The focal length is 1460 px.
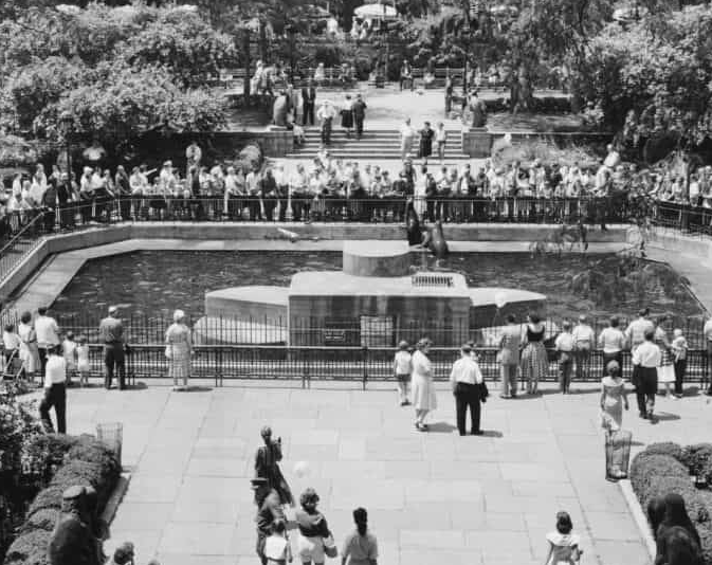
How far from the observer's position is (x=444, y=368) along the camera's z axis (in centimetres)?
2253

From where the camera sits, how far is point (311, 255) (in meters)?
33.1

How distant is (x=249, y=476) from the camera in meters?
18.1

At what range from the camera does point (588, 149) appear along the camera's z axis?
41.1 meters

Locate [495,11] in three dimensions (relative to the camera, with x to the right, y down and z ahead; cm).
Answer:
(446, -866, 4651)

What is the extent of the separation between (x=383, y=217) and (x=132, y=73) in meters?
9.42

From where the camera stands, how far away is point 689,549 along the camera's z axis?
12.5 metres

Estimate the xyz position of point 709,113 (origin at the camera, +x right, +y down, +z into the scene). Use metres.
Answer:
(3.21, -1.53, 13.19)

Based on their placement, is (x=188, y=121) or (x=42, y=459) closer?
(x=42, y=459)

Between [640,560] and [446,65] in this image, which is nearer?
[640,560]

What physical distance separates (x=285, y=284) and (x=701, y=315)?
8419 mm

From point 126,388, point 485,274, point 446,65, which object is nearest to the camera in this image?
point 126,388

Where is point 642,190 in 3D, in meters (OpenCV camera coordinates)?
(2.28, -0.73, 11.56)

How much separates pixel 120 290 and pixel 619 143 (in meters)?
18.6

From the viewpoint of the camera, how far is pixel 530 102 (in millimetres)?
46266

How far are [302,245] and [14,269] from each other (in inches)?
285

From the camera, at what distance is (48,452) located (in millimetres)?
17115

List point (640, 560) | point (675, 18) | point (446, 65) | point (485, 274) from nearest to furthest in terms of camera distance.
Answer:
1. point (640, 560)
2. point (485, 274)
3. point (675, 18)
4. point (446, 65)

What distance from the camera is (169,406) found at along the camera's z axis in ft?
68.3

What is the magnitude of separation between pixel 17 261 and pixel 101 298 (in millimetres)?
2203

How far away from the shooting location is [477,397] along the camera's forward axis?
1939cm

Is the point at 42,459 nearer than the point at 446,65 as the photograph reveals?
Yes

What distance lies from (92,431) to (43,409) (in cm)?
100
